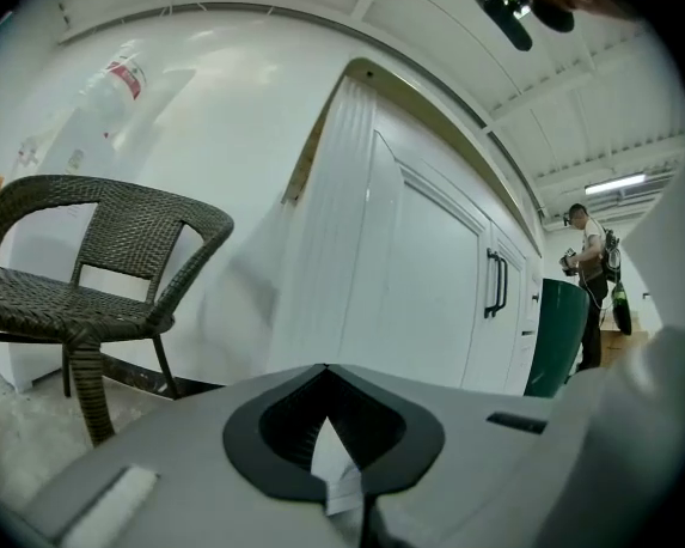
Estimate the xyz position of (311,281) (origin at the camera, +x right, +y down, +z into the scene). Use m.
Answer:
(-0.024, 0.006, 0.139)

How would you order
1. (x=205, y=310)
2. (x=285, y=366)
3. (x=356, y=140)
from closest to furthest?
1. (x=285, y=366)
2. (x=356, y=140)
3. (x=205, y=310)

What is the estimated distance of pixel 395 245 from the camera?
0.603ft

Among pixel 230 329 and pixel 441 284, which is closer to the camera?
pixel 441 284

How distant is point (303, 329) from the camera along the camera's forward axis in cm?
13.3

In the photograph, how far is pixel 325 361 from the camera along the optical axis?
140mm

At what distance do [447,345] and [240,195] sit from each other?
2.388 ft

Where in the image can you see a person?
[587,263]

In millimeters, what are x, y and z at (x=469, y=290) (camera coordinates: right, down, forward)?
(199, 24, 254)

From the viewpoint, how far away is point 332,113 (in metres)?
0.168

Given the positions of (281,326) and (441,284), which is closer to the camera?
(281,326)

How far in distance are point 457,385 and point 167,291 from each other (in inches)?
16.86

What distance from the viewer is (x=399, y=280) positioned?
185 mm

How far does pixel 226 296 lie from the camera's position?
525 mm

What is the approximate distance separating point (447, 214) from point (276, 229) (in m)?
0.545

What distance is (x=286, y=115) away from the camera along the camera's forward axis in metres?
0.663

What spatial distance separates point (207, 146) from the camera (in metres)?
0.518

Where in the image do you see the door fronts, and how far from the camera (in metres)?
[426,287], 0.205 metres

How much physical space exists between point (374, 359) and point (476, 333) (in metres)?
0.214
